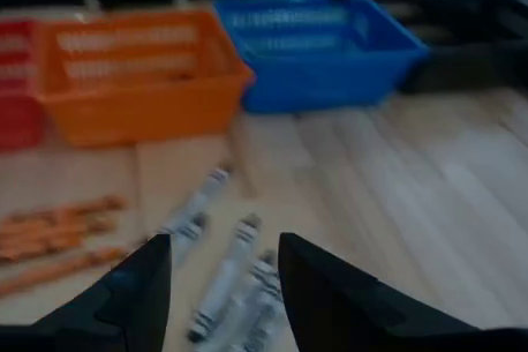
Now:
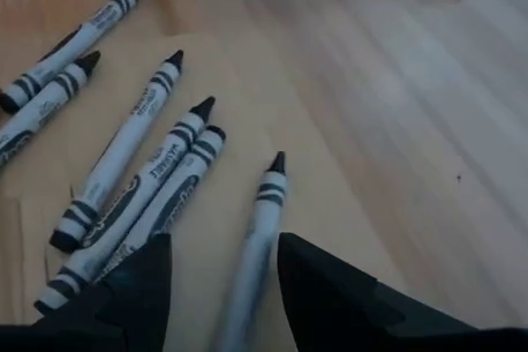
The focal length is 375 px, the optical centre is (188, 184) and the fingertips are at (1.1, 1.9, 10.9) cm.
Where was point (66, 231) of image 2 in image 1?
[197, 331]
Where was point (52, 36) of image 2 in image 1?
[176, 198]
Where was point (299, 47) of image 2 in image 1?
[331, 213]
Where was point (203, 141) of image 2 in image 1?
[272, 283]
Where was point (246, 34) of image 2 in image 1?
[297, 201]
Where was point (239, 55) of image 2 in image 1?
[292, 218]
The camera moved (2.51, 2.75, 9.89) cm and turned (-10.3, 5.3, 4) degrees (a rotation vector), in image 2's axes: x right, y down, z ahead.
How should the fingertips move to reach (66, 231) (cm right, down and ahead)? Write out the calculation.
In image 1: (197, 331)
Lens distortion: small
Corrected for the turn = (197, 331) rotated by (10.3, -5.3, -4) degrees = (170, 258)
Disparity in x = 170 - 66 = 104 px
Pixels from centre = 170 - 188 = -18 px
Depth = (focal length · move right - pixels from centre · move ahead) / disparity = (375 · 2.51 - (-18) · 9.89) / 104 = (941.25 - (-178.02)) / 104 = 1119.27 / 104 = 10.8 cm
Right of the camera = (x - centre x) · depth / focal length = (66 - 188) · 10.8 / 375 = -3.5 cm
Down from the camera = (y - centre y) · depth / focal length = (231 - 184) · 10.8 / 375 = 1.4 cm
From the fingertips = (right, down, depth) - fingertips = (-3.5, 1.4, 10.8) - (1.1, 1.9, 10.9) = (-4.6, -0.5, -0.1) cm
Between the fingers? maybe
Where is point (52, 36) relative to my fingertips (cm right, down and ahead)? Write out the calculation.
In image 1: (176, 198)
Lens distortion: small
Corrected for the turn = (176, 198) rotated by (10.3, -5.3, -4) degrees = (139, 132)
Disparity in y = 132 - 36 = 96 px
Pixels from centre = 132 - 184 = -52 px
Depth = (focal length · move down - pixels from centre · move ahead) / disparity = (375 · 2.75 - (-52) · 9.89) / 96 = (1031.25 - (-514.28)) / 96 = 1545.53 / 96 = 16.1 cm
Right of the camera = (x - centre x) · depth / focal length = (52 - 188) · 16.1 / 375 = -5.8 cm
Down from the camera = (y - centre y) · depth / focal length = (36 - 184) · 16.1 / 375 = -6.4 cm
From the fingertips = (right, down, depth) - fingertips = (-5.8, -6.4, 16.1) - (1.1, 1.9, 10.9) = (-6.9, -8.3, 5.2) cm
Between the fingers? no
